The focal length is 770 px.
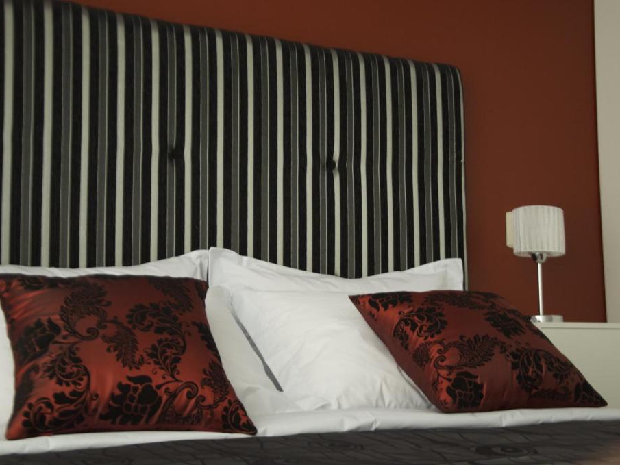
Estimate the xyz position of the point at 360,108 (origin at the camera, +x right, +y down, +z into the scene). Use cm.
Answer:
(18, -44, 275)

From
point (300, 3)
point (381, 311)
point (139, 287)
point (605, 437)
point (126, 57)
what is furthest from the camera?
point (300, 3)

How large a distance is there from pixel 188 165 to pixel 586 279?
1.87 meters

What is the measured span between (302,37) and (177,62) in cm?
63

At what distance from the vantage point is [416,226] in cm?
277

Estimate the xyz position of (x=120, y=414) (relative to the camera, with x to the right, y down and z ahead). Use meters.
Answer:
(-0.36, 0.34, 1.44)

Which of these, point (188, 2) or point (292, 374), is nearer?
point (292, 374)

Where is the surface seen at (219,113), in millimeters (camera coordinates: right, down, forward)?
(-297, -391, 2524)

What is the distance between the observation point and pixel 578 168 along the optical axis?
3.40 metres

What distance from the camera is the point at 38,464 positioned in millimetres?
1136

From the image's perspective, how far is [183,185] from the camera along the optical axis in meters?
2.45

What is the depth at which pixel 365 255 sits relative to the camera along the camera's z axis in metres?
2.68

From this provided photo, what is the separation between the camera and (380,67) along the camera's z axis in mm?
2792

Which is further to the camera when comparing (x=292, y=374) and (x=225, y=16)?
(x=225, y=16)

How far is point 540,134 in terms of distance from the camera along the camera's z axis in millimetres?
3323

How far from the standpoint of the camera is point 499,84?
3.26 m

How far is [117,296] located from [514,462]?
890mm

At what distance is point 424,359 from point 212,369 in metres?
0.52

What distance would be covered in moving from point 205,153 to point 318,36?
76cm

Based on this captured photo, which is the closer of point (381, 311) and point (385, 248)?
point (381, 311)

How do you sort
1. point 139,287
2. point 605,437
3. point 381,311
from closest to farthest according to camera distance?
1. point 605,437
2. point 139,287
3. point 381,311

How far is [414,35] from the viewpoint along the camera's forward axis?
3.13 meters

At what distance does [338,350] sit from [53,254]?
910 millimetres
